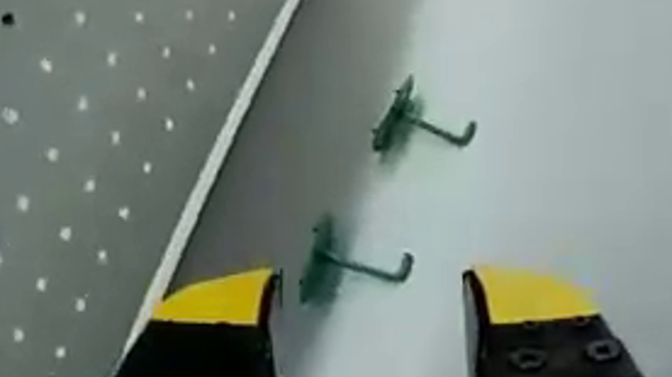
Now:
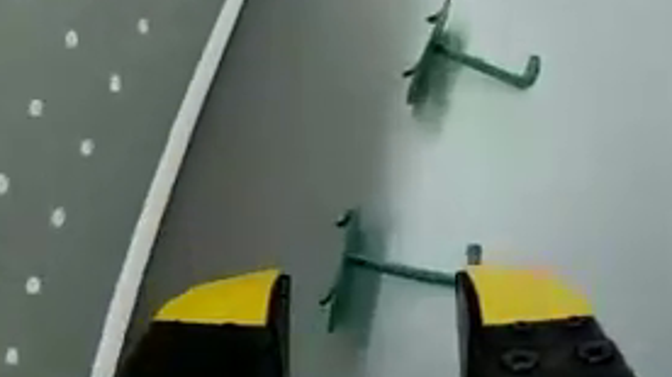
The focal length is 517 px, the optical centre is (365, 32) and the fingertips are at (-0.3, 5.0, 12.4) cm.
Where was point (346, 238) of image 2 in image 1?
[317, 238]
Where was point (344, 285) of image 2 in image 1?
[314, 277]
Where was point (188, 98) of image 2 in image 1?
[201, 179]
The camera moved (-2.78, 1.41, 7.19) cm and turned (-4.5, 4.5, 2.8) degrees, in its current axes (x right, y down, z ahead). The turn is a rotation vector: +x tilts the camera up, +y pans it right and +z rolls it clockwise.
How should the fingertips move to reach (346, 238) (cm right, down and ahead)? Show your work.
Same point in image 1: (317, 238)
Lens distortion: small
With the camera's turn undone = (317, 238) rotated by (4.5, -4.5, -2.8) degrees = (287, 197)
Parallax in x = 287 - 346 = -59 px
Pixels from centre = 287 - 365 = -78 px
Depth = (focal length * move right - pixels from centre * move ahead) / parallax = (517 * (-2.78) - (-78) * 7.19) / (-59) = (-1437.26 - (-560.82)) / (-59) = -876.44 / (-59) = 14.9 cm
Right of the camera ~ -0.6 cm
Down from the camera ~ 6.3 cm
From the fingertips = (right, down, depth) - fingertips = (-0.6, 6.3, 14.9) - (-0.3, 5.0, 12.4) = (-0.3, 1.3, 2.5) cm
Is that point where the fingertips would close? no
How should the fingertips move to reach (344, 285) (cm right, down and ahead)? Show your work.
Same point in image 1: (314, 277)
Lens distortion: large, but it mostly cancels out here
With the camera's turn undone = (314, 277) rotated by (4.5, -4.5, -2.8) degrees = (286, 234)
Parallax in x = 286 - 344 = -58 px
Pixels from centre = 286 - 365 = -79 px
Depth = (focal length * move right - pixels from centre * move ahead) / parallax = (517 * (-2.78) - (-79) * 7.19) / (-58) = (-1437.26 - (-568.01)) / (-58) = -869.25 / (-58) = 15.0 cm
Right of the camera ~ -0.7 cm
Down from the camera ~ 8.0 cm
From the fingertips = (right, down, depth) - fingertips = (-0.7, 8.0, 15.0) - (-0.3, 5.0, 12.4) = (-0.4, 3.0, 2.6) cm
Is that point where the fingertips would close? no
